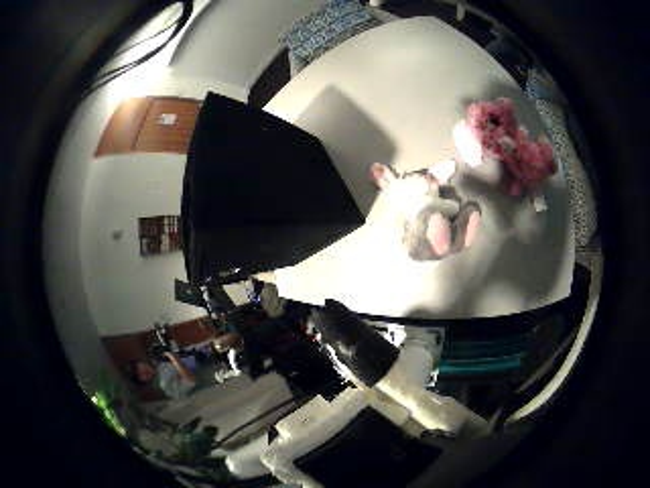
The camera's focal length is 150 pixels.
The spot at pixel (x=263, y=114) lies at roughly 22.0 centimetres from the camera.
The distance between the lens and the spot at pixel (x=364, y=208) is 30.0 centimetres.
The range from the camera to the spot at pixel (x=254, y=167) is 15.0 centimetres.
